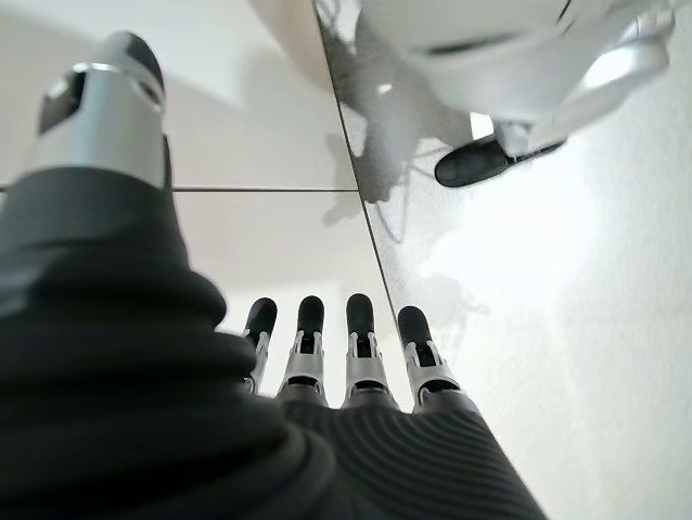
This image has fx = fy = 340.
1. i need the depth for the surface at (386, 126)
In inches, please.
Approximately 23.2 in.
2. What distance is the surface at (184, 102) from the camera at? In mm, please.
The surface at (184, 102) sits about 222 mm away.
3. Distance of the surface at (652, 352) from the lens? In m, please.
I'd estimate 0.548 m.
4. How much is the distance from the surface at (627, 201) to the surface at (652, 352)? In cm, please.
It comes to 22.5 cm.
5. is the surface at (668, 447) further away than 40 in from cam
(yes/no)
No.
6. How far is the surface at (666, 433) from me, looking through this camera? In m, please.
0.560 m or so.
